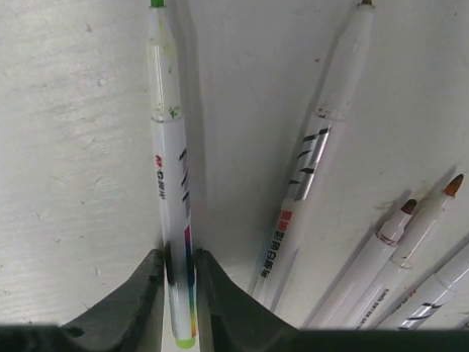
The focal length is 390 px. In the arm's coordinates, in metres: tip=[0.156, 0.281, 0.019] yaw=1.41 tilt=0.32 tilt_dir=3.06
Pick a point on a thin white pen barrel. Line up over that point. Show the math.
Thin white pen barrel: at (170, 153)
Going straight down, the gripper lands at: (180, 257)
Error right in the image ≈ -0.003 m
Error up in the image ≈ 0.045 m
Image right, in the arm's axes = (cos(yaw), sin(yaw)) = (cos(1.41), sin(1.41)) = (0.160, 0.987)
Image up, in the arm's axes = (-sin(yaw), cos(yaw)) = (-0.987, 0.160)
Move = error right × image right + error up × image up = -0.003 × (0.160, 0.987) + 0.045 × (-0.987, 0.160) = (-0.045, 0.004) m
Target = tip + move = (0.156, 0.281) + (-0.045, 0.004) = (0.111, 0.285) m
Distance to move = √((-0.045)² + 0.004²) = 0.045 m
Already lined up (within 0.02 m)? 0.045 ≥ 0.02, so no
